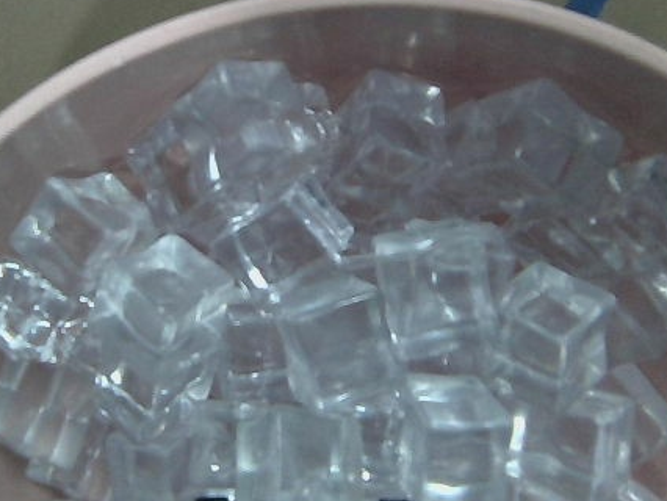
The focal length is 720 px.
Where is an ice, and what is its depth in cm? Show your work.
Pixel: (296, 456)
Edges: (237, 466), (359, 466)
Size in pixels = 359 − 237 = 122 px
Actual size ≈ 2.6 cm
Distance = focal length × actual size / size in pixels = 720 × 2.6 / 122 = 15.3 cm
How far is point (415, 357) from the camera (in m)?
0.16
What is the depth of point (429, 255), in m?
0.16
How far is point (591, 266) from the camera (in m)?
0.16
